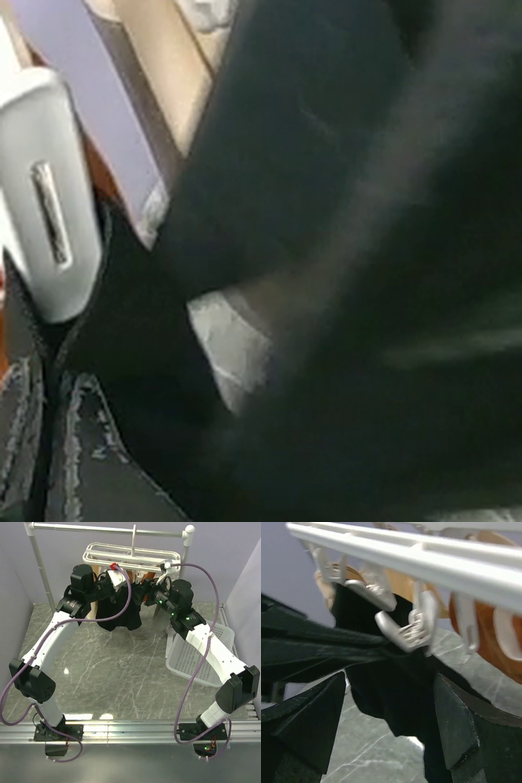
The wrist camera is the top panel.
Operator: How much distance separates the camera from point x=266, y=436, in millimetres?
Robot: 116 millimetres
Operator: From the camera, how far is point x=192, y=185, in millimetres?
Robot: 168 millimetres
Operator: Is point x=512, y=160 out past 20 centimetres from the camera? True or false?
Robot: false
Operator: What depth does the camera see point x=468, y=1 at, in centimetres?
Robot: 9.5 centimetres
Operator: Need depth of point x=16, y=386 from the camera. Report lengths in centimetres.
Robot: 13.1 centimetres
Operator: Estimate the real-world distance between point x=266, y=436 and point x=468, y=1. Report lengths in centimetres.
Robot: 5.3 centimetres
